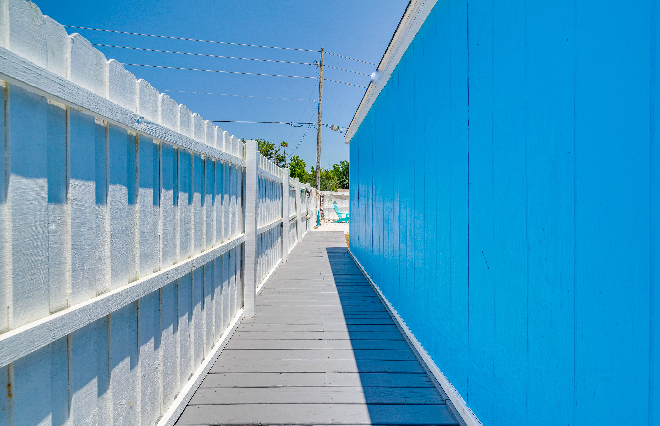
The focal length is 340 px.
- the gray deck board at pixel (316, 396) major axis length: 1.43 metres
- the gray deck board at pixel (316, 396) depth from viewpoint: 1.99 metres
